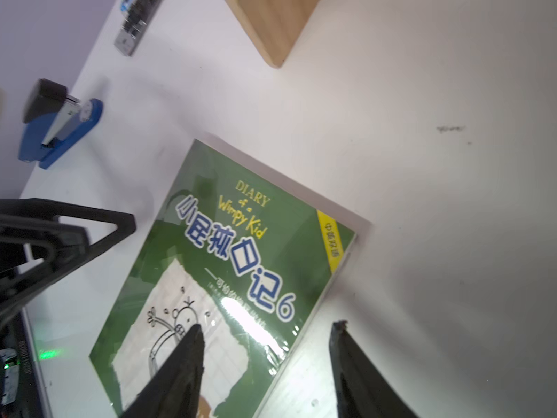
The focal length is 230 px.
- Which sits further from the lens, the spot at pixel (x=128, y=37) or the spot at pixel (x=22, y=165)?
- The spot at pixel (x=22, y=165)
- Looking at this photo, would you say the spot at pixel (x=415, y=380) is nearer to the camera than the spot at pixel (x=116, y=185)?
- Yep
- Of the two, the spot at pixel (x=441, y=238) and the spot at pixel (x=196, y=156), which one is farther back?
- The spot at pixel (x=196, y=156)
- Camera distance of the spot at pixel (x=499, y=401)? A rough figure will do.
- About 4 in
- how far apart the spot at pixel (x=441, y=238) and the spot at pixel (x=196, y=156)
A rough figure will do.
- About 7 in
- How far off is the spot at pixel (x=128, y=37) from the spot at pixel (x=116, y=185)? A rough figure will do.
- About 8 in
